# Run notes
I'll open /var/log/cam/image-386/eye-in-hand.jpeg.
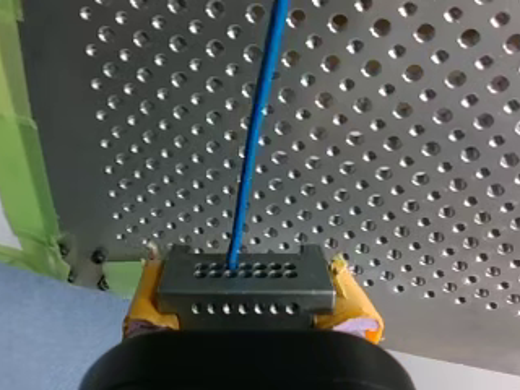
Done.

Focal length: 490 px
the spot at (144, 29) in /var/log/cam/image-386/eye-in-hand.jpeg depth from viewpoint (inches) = 10.2
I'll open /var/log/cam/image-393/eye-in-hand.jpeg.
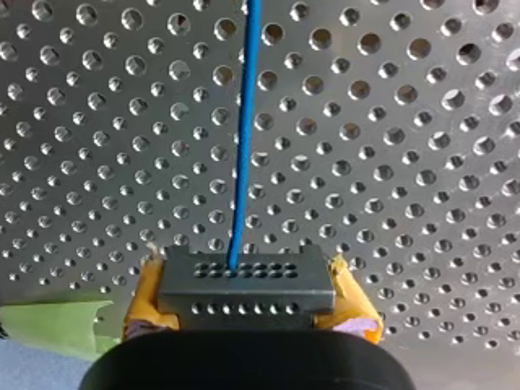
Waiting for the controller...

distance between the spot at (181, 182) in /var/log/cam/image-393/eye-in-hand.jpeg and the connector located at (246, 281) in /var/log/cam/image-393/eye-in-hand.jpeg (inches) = 6.0
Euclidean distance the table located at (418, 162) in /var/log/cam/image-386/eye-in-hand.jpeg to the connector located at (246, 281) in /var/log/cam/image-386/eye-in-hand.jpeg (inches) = 7.5
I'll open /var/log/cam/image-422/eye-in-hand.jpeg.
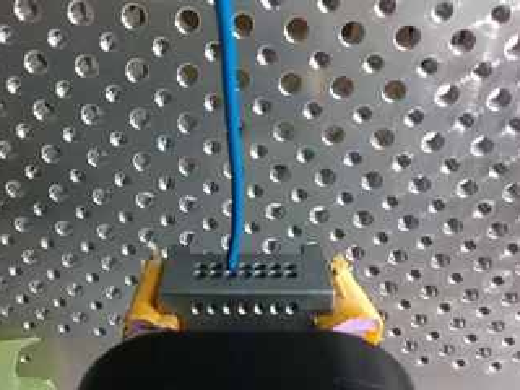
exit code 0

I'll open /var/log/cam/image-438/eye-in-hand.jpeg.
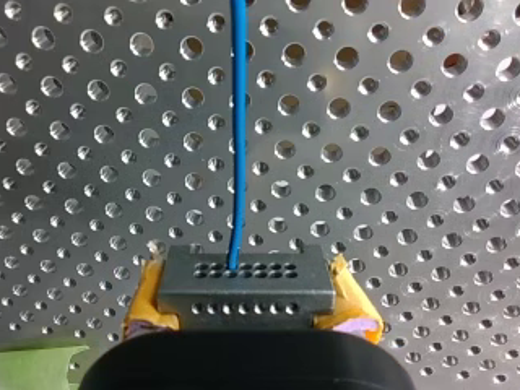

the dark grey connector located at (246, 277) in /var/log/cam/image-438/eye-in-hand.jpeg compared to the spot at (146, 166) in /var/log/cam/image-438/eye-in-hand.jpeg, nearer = dark grey connector located at (246, 277) in /var/log/cam/image-438/eye-in-hand.jpeg
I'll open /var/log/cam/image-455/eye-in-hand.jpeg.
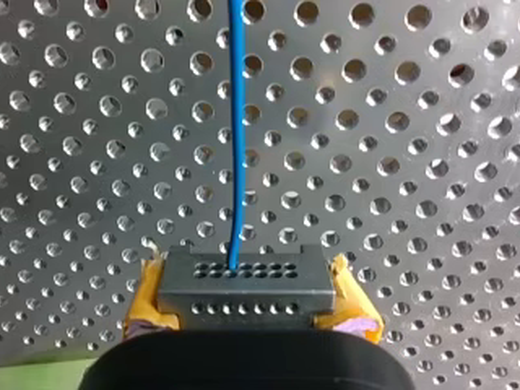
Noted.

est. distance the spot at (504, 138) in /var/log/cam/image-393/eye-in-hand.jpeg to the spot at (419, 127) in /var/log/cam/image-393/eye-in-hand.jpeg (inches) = 1.5
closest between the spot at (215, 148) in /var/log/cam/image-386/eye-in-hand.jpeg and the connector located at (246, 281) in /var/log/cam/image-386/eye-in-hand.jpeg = connector located at (246, 281) in /var/log/cam/image-386/eye-in-hand.jpeg
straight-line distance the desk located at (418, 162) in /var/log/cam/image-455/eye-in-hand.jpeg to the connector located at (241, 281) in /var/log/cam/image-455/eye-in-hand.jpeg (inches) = 5.0
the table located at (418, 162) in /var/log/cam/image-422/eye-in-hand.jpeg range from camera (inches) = 8.3
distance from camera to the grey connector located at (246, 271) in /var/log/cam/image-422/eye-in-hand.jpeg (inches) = 4.6
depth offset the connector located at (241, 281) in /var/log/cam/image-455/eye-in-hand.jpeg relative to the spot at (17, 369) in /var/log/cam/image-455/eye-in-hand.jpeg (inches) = -7.3
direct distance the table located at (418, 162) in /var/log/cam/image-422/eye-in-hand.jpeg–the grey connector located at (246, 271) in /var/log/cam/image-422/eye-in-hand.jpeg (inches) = 4.8
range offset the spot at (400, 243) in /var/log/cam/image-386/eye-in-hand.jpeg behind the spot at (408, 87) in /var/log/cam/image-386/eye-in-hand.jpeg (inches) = 2.4
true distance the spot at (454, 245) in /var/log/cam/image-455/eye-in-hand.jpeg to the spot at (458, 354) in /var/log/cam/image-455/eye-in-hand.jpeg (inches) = 2.9
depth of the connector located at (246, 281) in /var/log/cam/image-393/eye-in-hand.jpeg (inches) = 4.5
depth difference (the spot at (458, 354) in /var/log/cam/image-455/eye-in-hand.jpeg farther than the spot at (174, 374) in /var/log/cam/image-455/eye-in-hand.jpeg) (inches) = 7.6
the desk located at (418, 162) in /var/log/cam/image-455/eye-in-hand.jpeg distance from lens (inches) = 8.4
